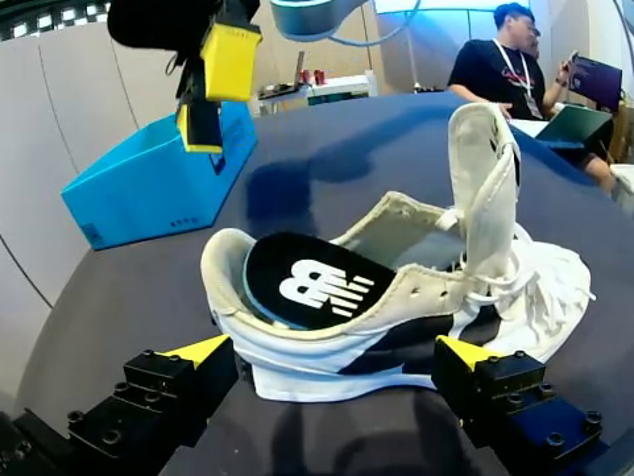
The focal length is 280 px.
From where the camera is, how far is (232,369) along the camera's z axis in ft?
0.330

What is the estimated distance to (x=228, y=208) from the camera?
0.423 meters

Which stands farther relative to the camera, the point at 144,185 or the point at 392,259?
the point at 144,185

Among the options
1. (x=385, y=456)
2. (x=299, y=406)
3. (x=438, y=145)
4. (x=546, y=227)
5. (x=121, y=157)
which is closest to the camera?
(x=385, y=456)

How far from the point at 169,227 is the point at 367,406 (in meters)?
0.371

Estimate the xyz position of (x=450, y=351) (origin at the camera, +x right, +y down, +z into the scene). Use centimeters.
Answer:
(4.7, 4.1, 8.6)

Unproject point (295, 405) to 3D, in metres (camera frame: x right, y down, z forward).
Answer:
(-0.017, 0.123, 0.179)

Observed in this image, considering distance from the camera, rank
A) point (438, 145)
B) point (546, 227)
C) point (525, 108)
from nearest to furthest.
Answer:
point (546, 227) → point (438, 145) → point (525, 108)

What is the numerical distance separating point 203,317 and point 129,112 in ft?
7.911

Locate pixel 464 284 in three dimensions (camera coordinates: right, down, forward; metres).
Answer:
(0.069, 0.022, 0.117)

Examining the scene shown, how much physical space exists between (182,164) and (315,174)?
0.217 meters

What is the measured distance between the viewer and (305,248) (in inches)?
6.48

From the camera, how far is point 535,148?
0.412 metres

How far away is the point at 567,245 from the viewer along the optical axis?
0.225 m

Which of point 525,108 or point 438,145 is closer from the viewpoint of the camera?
point 438,145

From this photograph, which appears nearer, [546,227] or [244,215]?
[546,227]

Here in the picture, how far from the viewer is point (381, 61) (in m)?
1.817

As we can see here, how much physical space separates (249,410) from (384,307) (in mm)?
145

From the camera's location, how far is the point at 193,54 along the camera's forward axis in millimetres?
154

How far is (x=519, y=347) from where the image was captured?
130 millimetres

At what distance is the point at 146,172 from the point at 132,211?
0.281 feet

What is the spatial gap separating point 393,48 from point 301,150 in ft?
5.740

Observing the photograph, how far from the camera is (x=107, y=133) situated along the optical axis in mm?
1569
